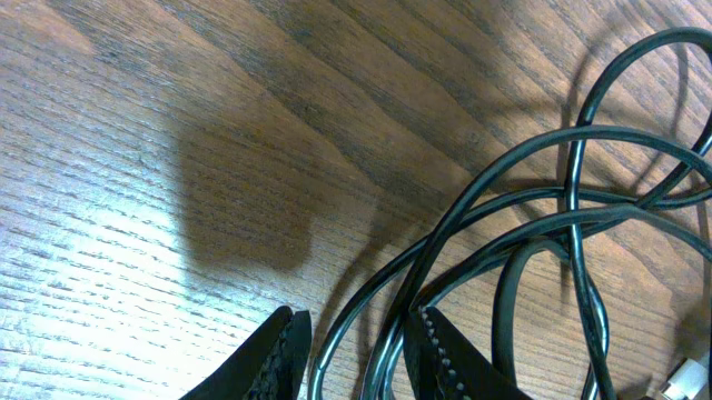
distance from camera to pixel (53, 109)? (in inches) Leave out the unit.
3.4
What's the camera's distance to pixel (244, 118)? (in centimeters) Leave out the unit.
9.8
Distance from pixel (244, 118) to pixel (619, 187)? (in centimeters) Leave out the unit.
14.4
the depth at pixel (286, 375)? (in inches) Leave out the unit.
3.4
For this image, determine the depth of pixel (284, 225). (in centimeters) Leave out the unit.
10.8
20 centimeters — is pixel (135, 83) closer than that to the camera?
yes
